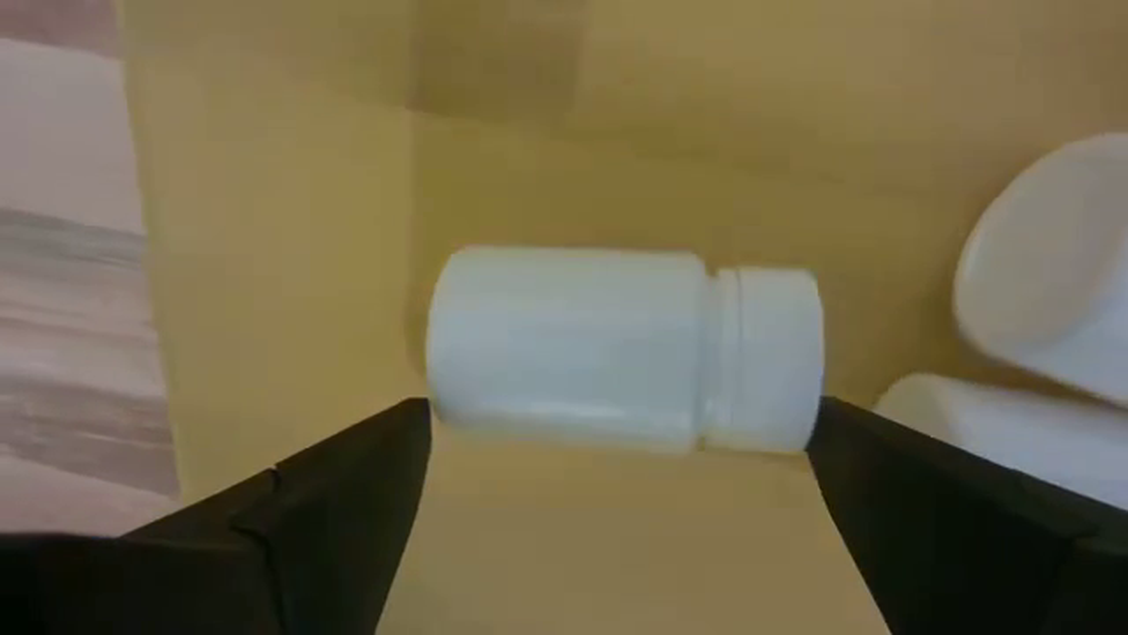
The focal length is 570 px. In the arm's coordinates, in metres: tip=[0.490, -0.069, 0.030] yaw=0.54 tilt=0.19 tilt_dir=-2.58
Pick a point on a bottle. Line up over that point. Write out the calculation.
Bottle: at (628, 373)
Spot straight below the gripper: (637, 343)
Offset right in the image ≈ 0.002 m
Offset up in the image ≈ 0.021 m, after correcting for the viewing angle (in raw pixels, the point is below the landing spot)
Image right, in the arm's axes = (cos(yaw), sin(yaw)) = (cos(0.54), sin(0.54)) = (0.858, 0.514)
Image up, in the arm's axes = (-sin(yaw), cos(yaw)) = (-0.514, 0.858)
Move = offset right × image right + offset up × image up = 0.002 × (0.858, 0.514) + 0.021 × (-0.514, 0.858) = (-0.009, 0.019) m
Goal = tip + move = (0.490, -0.069) + (-0.009, 0.019) = (0.481, -0.050) m
Distance to move = √((-0.009)² + 0.019²) = 0.021 m
Lined up already (within 0.02 m)? 0.021 ≥ 0.02, so no
